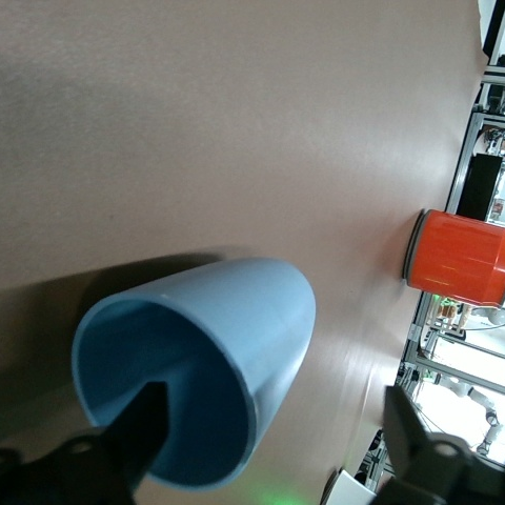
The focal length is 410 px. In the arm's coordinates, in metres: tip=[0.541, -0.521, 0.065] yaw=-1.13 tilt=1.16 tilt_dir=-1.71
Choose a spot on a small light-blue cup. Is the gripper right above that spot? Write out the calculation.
Small light-blue cup: pixel (220, 330)
Spot straight below the gripper: (164, 360)
Gap right in the picture ≈ -0.010 m (measured parallel to the ground, though from here the point appears right of the landing spot)
Gap up in the picture ≈ 0.048 m
Picture right, in the arm's axes = (cos(yaw), sin(yaw)) = (cos(-1.13), sin(-1.13)) = (0.427, -0.904)
Picture up, in the arm's axes = (-sin(yaw), cos(yaw)) = (0.904, 0.427)
Move = gap right × picture right + gap up × picture up = -0.010 × (0.427, -0.904) + 0.048 × (0.904, 0.427) = (0.039, 0.030) m
New position = tip + move = (0.541, -0.521) + (0.039, 0.030) = (0.580, -0.491) m
Distance to move = √(0.039² + 0.030²) = 0.049 m
Lined up (within 0.02 m)? 0.049 ≥ 0.02, so no
